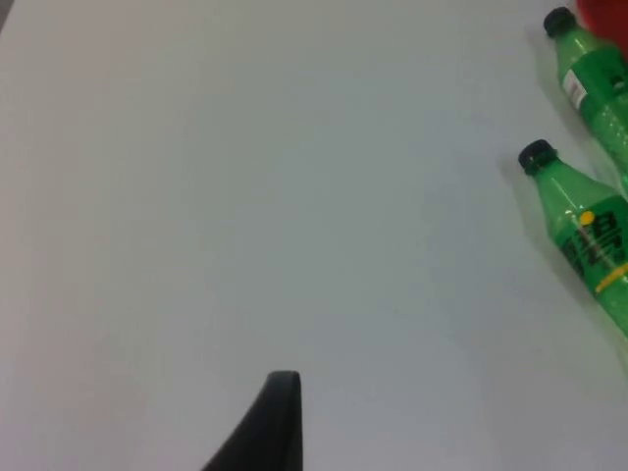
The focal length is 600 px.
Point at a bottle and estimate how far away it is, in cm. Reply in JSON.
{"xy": [592, 64], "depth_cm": 56.6}
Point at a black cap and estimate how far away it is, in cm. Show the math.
Pixel: (540, 154)
Opposite edges: (529, 144), (544, 166)
Apparent size = sqrt((544 - 529)^2 + (166 - 144)^2) = 27 px
Physical size ≈ 2.3 cm
Distance from the camera = focal length * physical size / apparent size = 600 * 2.3 / 27 = 51.1 cm
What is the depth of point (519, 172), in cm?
56.0
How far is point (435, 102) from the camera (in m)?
0.607
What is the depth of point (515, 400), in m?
0.442
